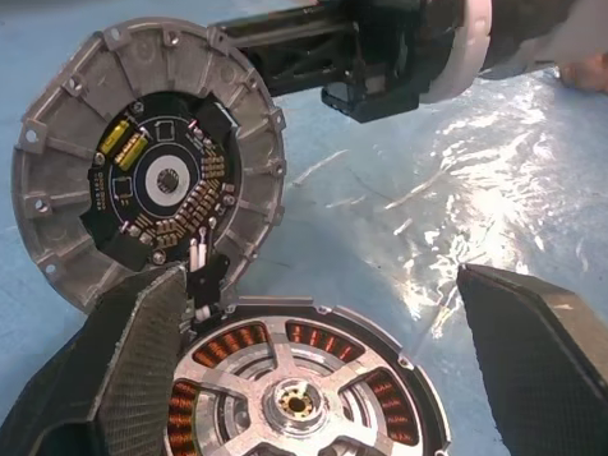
Of the shiny silver spoked rotor seen at (294, 402) and point (358, 229), the one farther from the camera is point (358, 229).
Relative to the camera, point (129, 351) sits at a depth of 0.072 metres.
As the crow flies, point (456, 91) to the shiny silver spoked rotor seen at (294, 402) is 0.129 metres.
In the comparison between point (192, 368) and point (456, 91), the closer to the camera is point (192, 368).
Measured point to point, point (192, 368) and point (358, 229) are 0.149 metres apart.
